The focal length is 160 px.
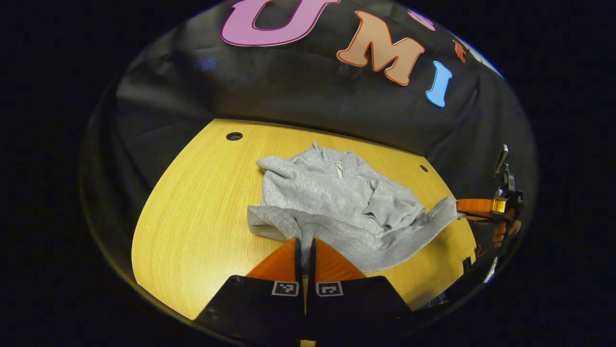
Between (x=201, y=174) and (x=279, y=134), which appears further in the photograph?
(x=279, y=134)

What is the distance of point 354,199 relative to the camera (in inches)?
11.43

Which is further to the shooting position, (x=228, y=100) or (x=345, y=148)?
(x=345, y=148)

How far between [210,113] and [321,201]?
0.493 m

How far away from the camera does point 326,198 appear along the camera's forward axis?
25.6cm

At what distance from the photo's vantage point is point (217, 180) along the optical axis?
11.40 inches

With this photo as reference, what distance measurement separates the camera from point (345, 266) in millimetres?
88

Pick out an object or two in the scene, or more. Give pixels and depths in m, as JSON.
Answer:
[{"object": "grey garment", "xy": [332, 197], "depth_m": 0.259}, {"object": "wooden table", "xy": [193, 202], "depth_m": 0.231}]

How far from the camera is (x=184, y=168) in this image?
11.06 inches

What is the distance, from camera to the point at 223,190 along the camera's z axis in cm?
27.3

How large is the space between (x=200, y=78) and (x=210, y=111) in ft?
0.488

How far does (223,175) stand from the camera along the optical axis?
303mm

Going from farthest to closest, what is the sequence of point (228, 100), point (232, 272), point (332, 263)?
point (228, 100)
point (232, 272)
point (332, 263)

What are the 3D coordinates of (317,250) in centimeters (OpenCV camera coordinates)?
(0.8, 7.0, 11.3)

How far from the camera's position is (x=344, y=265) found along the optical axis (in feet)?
0.292

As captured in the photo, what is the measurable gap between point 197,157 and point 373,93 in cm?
55.6

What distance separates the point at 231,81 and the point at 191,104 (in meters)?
0.169

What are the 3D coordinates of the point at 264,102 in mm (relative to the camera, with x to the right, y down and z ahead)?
(-132, -253, 410)
